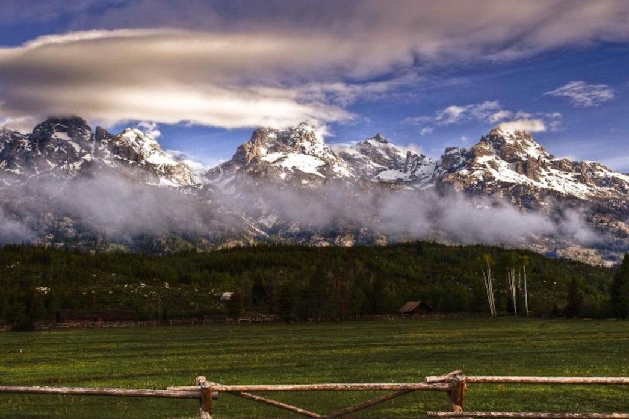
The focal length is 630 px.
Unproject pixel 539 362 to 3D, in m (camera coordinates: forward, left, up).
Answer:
(41.91, -15.04, -10.29)

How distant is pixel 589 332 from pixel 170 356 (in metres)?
53.9

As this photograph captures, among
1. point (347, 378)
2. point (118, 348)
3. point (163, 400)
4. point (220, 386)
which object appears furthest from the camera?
point (118, 348)

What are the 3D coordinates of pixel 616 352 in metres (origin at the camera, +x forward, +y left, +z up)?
(48.97, -23.62, -11.21)

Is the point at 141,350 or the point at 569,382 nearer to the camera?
the point at 569,382

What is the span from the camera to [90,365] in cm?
4710

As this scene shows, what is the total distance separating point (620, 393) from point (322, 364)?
20.8m

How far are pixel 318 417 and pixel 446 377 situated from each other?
3.44m

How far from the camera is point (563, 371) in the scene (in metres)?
36.3

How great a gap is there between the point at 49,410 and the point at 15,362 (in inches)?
1204

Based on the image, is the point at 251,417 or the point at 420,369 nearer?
the point at 251,417

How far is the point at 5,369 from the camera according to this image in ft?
149

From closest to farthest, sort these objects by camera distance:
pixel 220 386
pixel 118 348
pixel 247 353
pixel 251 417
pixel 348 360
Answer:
pixel 220 386 → pixel 251 417 → pixel 348 360 → pixel 247 353 → pixel 118 348

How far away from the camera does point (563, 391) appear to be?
28279 millimetres

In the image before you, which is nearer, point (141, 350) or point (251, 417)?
point (251, 417)

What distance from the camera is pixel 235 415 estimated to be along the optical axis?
927 inches

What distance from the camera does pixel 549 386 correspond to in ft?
97.3

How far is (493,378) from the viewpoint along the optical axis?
50.5ft

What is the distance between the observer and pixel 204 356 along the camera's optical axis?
52.9 metres

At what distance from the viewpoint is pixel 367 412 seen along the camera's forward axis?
23326 millimetres

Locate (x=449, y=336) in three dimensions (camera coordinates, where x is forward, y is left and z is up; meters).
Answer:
(76.38, -16.54, -15.60)

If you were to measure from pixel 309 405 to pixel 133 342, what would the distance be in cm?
5938

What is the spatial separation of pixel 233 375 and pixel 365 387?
2307 centimetres
